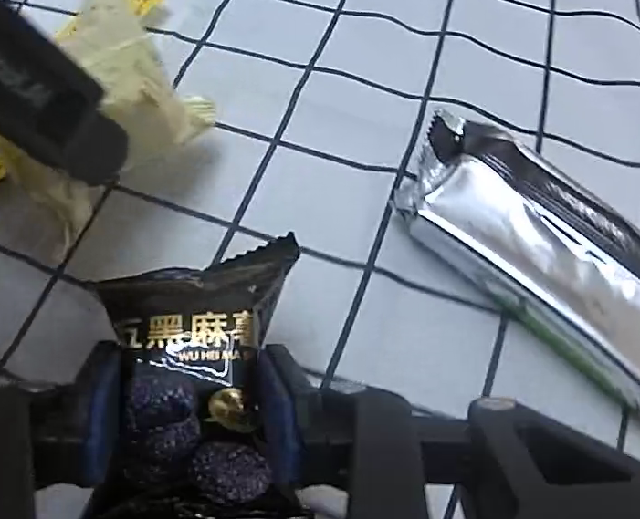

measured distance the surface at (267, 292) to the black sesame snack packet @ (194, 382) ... 2.6 cm.
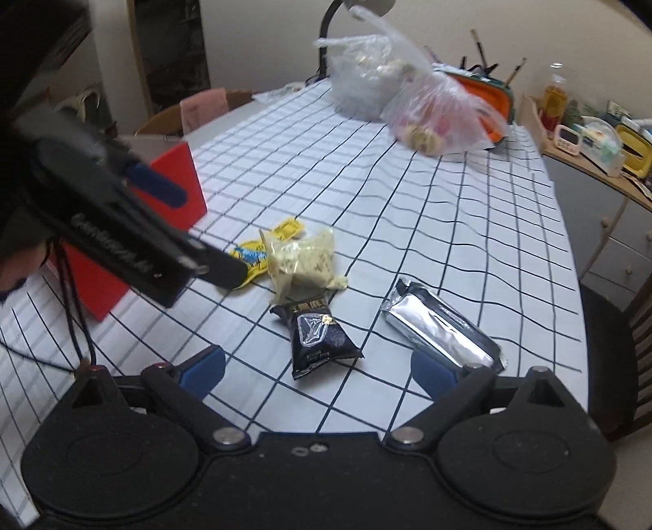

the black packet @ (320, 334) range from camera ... 22.6 cm.
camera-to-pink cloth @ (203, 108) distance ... 77.8 cm.
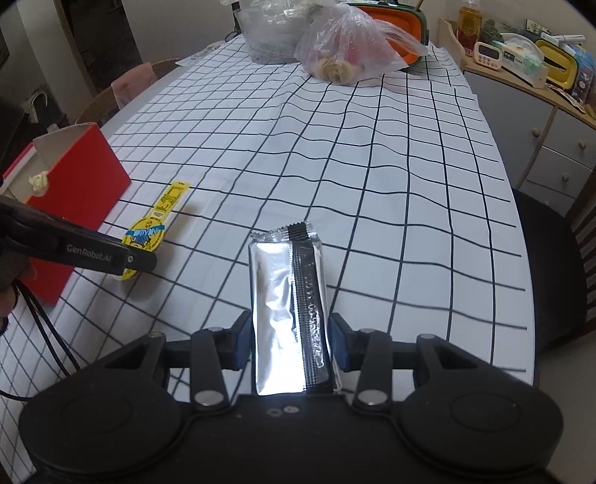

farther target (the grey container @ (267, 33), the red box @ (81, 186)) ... The grey container.
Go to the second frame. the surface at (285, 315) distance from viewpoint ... 24.7 cm.
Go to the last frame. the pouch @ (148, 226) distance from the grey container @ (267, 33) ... 51.1 cm.
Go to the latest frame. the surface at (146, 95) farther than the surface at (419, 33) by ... 19.3 cm.
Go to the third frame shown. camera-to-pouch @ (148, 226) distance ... 23.4 cm.
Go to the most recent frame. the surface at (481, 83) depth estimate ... 44.9 cm.
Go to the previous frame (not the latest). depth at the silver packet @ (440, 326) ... 23.2 cm.
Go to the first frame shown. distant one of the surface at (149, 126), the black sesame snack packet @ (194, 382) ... The surface at (149, 126).
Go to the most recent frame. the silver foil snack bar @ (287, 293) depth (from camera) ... 13.9 cm.
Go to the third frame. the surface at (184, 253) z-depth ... 25.6 cm.
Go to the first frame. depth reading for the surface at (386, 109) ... 24.8 cm.
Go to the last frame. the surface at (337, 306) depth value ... 21.0 cm.
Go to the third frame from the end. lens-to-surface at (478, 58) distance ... 26.3 cm.
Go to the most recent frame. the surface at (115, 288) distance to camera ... 24.3 cm.
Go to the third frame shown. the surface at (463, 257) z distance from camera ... 21.6 cm.
